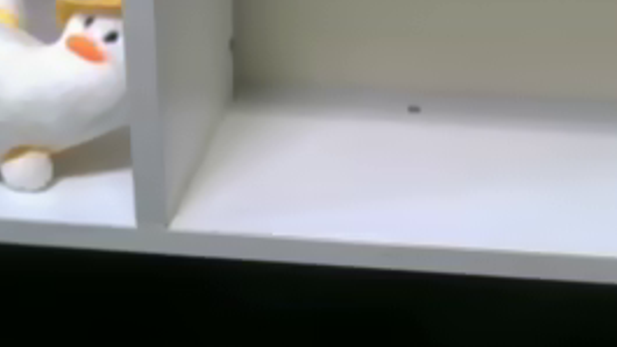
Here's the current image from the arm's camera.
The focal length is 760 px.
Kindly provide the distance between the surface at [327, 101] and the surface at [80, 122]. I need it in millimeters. 160 mm
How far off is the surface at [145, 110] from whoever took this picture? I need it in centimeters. 29.6 cm
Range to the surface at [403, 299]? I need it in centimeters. 41.3 cm
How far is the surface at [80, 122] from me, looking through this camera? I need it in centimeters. 32.2 cm
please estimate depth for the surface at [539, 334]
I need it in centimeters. 38.8 cm
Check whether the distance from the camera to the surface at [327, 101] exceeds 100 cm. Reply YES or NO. NO
